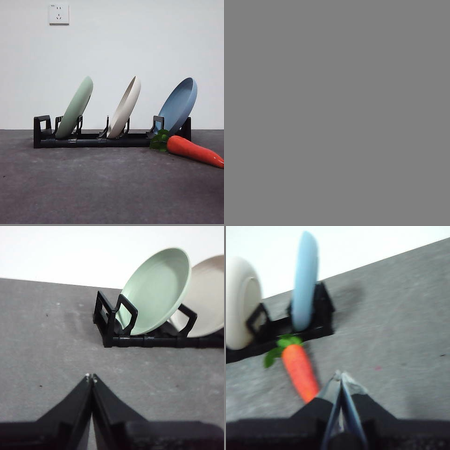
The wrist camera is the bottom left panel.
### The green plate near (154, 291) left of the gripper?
no

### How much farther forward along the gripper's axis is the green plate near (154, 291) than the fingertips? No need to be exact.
approx. 0.36 meters

